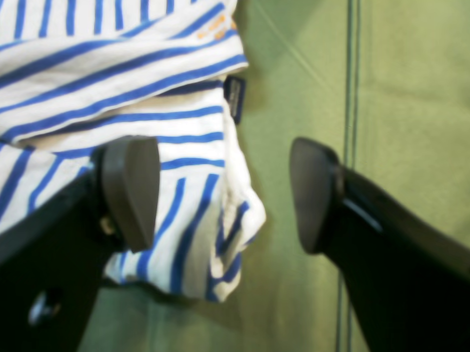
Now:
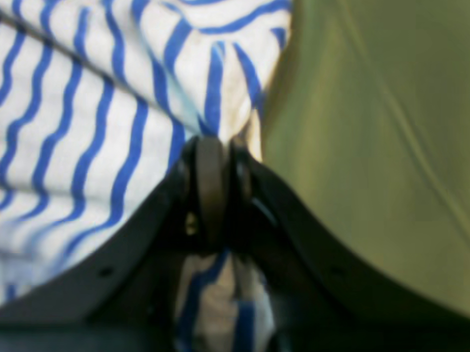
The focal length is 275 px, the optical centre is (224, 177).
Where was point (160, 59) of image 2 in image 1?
out of view
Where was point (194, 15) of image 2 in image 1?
out of view
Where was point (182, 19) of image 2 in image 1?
out of view
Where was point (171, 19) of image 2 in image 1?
out of view
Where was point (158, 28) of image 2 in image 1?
out of view
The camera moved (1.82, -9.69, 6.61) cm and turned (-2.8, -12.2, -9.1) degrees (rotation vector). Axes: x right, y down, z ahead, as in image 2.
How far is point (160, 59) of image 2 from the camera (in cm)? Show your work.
Match in image 1: out of view, so can't triangulate
Estimated depth ≈ 12.2 cm
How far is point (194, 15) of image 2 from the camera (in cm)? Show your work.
Match in image 1: out of view, so can't triangulate
Estimated depth ≈ 13.0 cm
